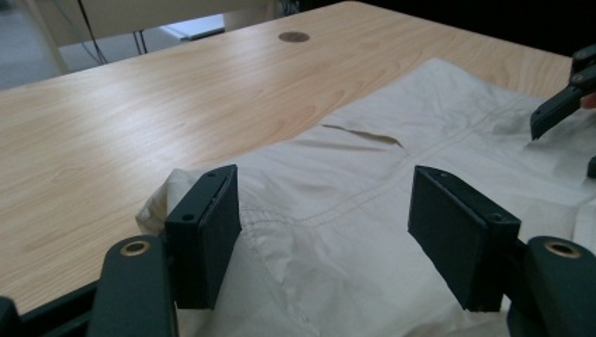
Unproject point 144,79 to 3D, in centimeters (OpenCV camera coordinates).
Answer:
(-18.1, -10.5, 35.7)

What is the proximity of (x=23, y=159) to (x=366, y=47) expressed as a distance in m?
0.42

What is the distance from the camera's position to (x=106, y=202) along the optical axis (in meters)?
0.22

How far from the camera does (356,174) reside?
0.23 metres

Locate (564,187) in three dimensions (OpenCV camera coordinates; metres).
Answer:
(0.189, 0.013, 0.215)

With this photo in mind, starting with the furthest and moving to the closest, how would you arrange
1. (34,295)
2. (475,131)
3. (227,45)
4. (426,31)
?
(426,31) > (227,45) > (475,131) > (34,295)

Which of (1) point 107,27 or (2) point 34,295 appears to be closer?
(2) point 34,295

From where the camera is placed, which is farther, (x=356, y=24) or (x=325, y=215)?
(x=356, y=24)

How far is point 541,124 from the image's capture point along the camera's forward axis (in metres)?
0.23

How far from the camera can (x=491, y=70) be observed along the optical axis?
0.40m

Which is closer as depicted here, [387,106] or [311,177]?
[311,177]

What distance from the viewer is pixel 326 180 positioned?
0.22 m

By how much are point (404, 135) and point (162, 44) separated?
2.25 metres

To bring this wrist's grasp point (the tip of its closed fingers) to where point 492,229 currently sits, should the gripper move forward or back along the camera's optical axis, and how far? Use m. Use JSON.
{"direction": "back", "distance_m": 0.047}

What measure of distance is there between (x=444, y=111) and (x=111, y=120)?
319mm

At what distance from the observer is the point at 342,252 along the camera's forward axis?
18.0 cm

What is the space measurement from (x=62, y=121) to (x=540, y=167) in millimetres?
416

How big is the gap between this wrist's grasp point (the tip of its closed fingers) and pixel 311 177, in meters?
0.11

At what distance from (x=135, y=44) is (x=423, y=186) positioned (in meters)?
2.41

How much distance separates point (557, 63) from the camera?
0.42 metres

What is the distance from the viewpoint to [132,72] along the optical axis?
1.210 ft

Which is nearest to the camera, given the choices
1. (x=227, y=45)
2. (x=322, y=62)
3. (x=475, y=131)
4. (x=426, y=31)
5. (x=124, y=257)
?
(x=124, y=257)

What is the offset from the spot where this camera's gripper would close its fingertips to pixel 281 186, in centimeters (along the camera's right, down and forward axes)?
(-2.1, 0.5, 10.2)

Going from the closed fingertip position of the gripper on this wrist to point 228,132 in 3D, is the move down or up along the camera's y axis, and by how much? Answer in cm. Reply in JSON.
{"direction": "up", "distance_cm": 4.1}

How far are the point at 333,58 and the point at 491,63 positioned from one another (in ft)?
0.71

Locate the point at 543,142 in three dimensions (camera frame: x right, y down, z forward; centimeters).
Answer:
(20.6, -2.2, 25.4)

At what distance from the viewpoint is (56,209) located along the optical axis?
0.21 m
